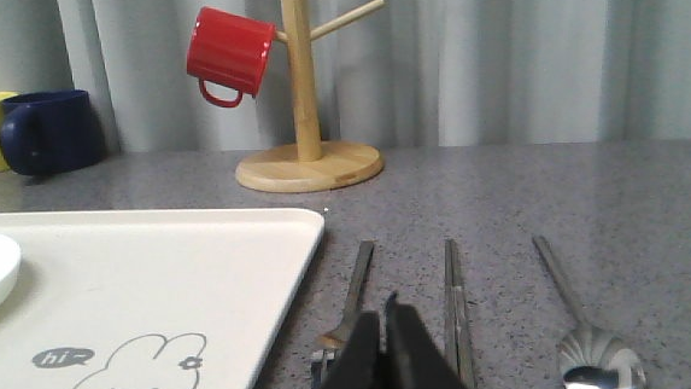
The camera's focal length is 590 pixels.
the move, not forward, that aims the claw at the spoon seen at 603,376 (mm)? Use signs: + is right and up.
Answer:
+98, -102
need to line the fingers up with the tray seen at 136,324, which way, left or right?
Answer:
left
How far ahead of your fingertips is the tray, counting only the way the gripper faces (mm)?
Answer:
194
In the direction the gripper is pointing, how far off is the spoon seen at 603,376 (mm)?
Answer:
125
